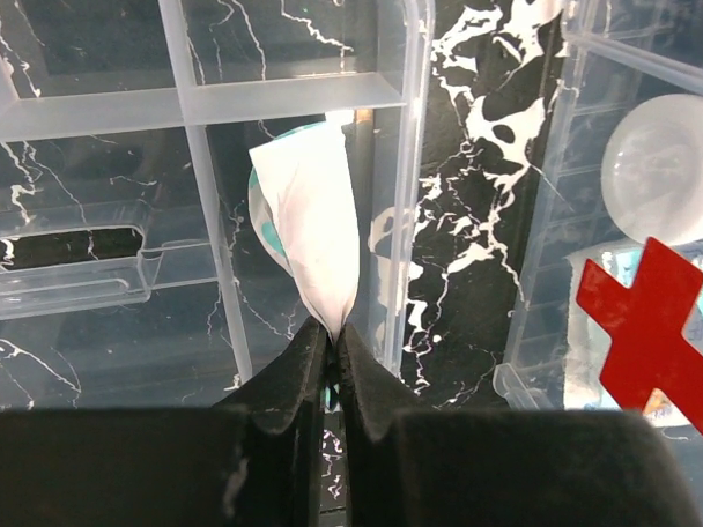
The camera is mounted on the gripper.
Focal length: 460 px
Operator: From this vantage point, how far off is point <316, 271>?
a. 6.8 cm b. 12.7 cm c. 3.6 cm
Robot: b
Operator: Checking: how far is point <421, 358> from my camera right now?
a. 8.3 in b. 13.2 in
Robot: a
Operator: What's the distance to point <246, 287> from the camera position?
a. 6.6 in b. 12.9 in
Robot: a
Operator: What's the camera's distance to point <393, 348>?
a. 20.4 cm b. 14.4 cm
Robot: a
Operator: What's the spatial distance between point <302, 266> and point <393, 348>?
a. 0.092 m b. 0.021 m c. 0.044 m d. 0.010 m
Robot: a
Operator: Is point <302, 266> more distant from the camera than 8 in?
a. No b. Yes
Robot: a
